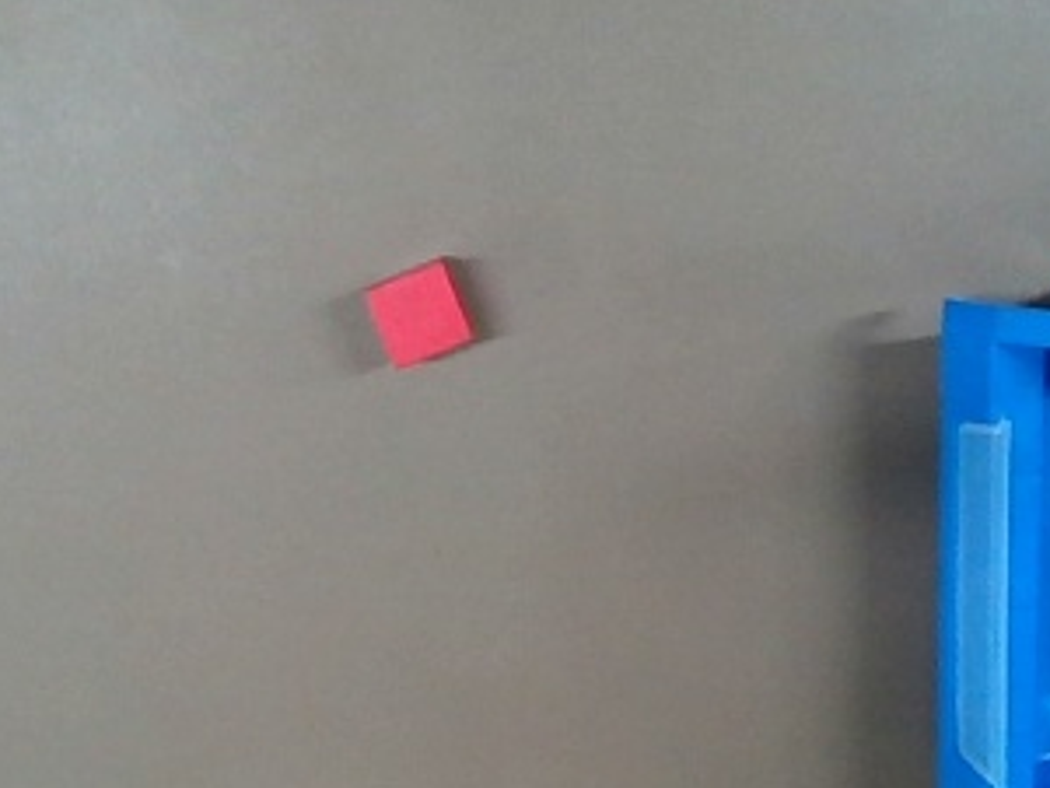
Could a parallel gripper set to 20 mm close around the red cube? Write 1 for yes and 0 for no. 0
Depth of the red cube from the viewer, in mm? 566
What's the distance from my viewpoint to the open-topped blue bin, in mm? 553
